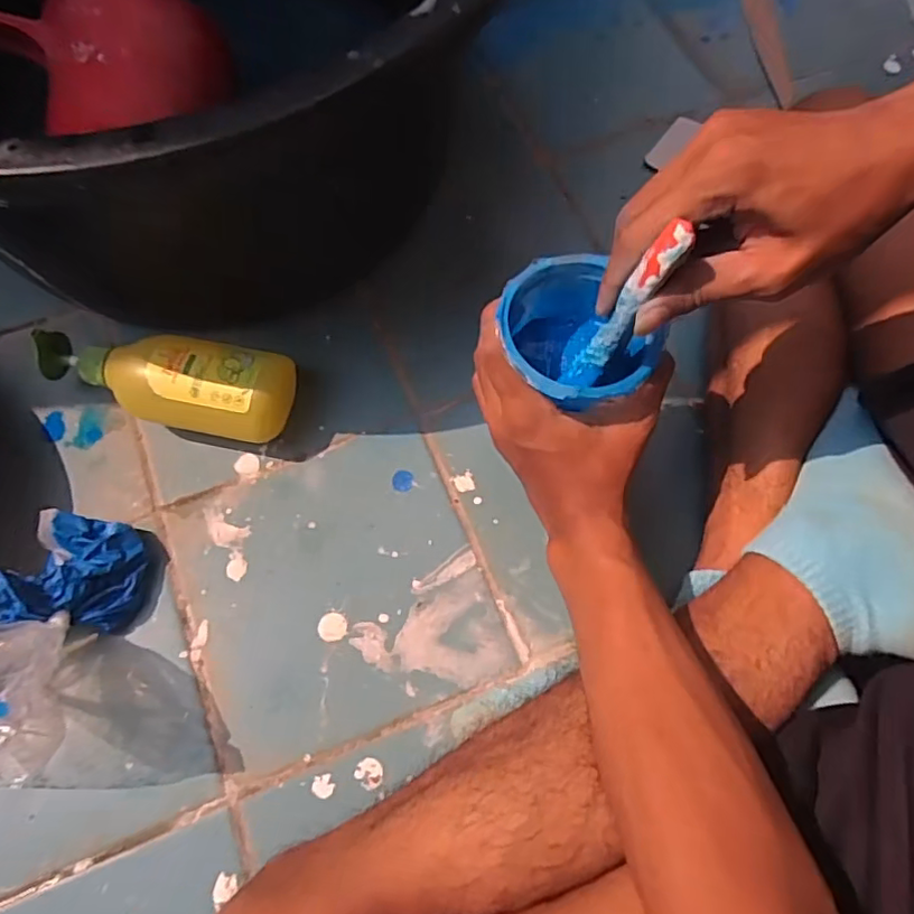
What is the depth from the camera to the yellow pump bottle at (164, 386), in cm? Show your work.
Edges: (36, 354), (295, 403)
Actual size parallel to the image plane ≈ 19.4 cm
Size in the image = √((295 - 36)² + (403 - 354)²) = 264 px
Focal length ≈ 640 px
Distance = focal length · actual size / size in the image = 640 · 19.4 / 264 = 47.0 cm
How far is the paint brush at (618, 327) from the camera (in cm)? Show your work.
Edges: (691, 222), (564, 384)
Actual size parallel to the image plane ≈ 10.1 cm
Size in the image = √((691 - 564)² + (384 - 222)²) = 206 px
Distance = focal length · actual size / size in the image = 640 · 10.1 / 206 = 31.4 cm
